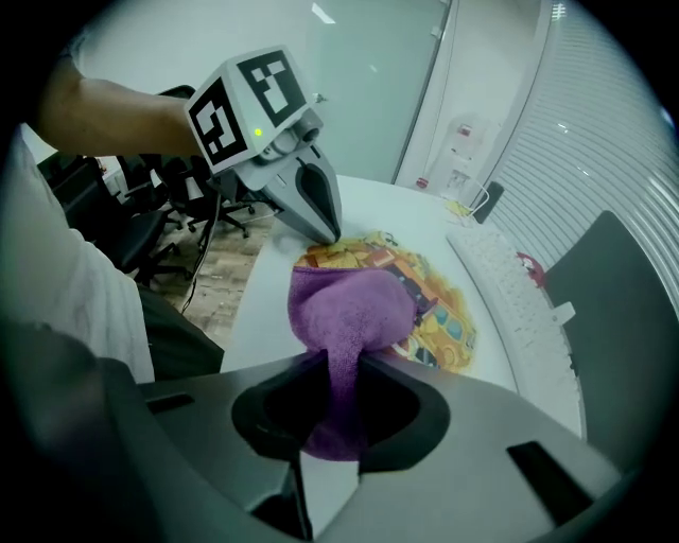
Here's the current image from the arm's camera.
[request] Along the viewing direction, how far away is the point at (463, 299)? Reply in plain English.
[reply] Around 18.2cm.
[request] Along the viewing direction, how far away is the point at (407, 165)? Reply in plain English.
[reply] Around 135.5cm.
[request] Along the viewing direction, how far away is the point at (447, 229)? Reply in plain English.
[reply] Around 29.4cm.
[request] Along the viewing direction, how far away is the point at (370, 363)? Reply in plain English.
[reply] Around 8.3cm.
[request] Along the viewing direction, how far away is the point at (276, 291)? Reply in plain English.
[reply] Around 15.4cm.
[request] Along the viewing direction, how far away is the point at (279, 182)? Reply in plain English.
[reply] Around 12.7cm.
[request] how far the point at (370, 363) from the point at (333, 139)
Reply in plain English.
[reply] They're about 156.8cm apart.
